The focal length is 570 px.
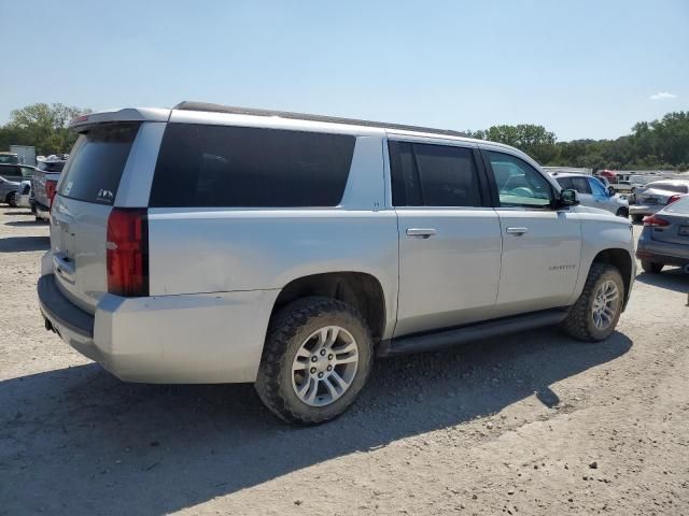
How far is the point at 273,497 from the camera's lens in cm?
293

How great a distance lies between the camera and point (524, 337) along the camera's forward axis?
5.83m

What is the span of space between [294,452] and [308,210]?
1.45 meters

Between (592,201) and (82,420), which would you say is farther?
(592,201)

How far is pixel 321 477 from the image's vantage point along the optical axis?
312 cm

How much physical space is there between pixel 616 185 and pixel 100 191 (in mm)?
42107

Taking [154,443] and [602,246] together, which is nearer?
[154,443]

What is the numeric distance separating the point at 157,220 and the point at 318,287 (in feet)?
4.06

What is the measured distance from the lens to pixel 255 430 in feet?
11.9

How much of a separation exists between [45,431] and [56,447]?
26cm

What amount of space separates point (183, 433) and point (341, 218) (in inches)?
65.6

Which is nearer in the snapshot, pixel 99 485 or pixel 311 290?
pixel 99 485

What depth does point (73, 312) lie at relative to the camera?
11.2 ft

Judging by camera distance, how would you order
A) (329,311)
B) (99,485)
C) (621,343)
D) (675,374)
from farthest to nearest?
(621,343)
(675,374)
(329,311)
(99,485)

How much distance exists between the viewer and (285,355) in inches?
135

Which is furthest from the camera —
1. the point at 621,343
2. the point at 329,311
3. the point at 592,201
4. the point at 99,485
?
the point at 592,201

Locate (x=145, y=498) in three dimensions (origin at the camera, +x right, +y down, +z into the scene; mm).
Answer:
(-992, 1201, 2855)

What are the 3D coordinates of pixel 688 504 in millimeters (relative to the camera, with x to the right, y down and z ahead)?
(1813, 1302, 3014)

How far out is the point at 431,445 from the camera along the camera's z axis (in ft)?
11.6

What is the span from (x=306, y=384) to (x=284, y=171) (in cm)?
134

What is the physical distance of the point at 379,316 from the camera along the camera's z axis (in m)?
3.95

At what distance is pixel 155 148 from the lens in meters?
3.09

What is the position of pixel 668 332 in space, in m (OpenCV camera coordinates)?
(3.49, 0.81, 6.17)
